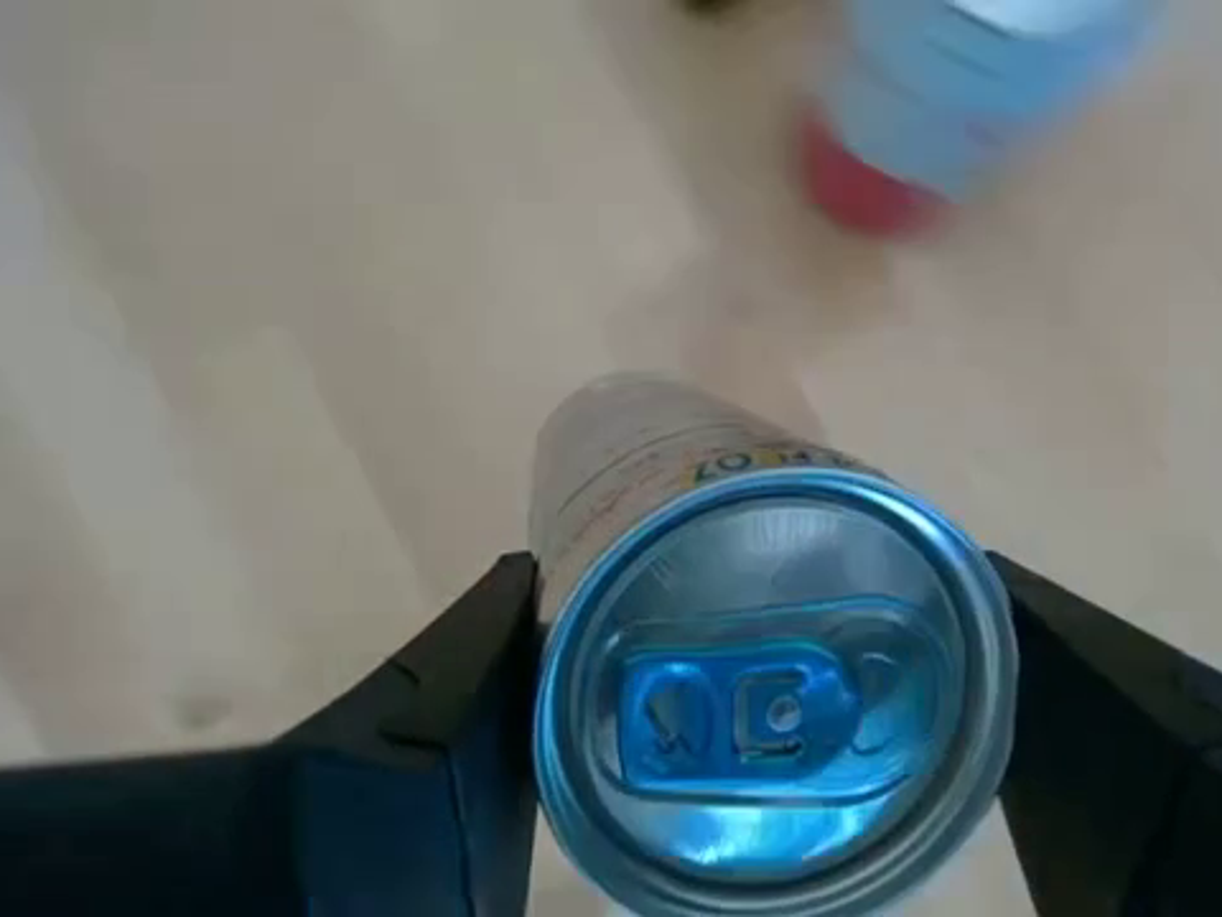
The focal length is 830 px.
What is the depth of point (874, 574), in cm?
8.6
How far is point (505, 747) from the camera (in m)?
0.074
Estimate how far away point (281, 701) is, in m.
0.280
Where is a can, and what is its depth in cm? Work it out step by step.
Location: (772, 714)
Edge pixels: (546, 645), (1014, 645)
Apparent size = 1014 − 546 = 468 px
Actual size ≈ 4.8 cm
Depth = focal length × actual size ÷ apparent size = 830 × 4.8 ÷ 468 = 8.5 cm
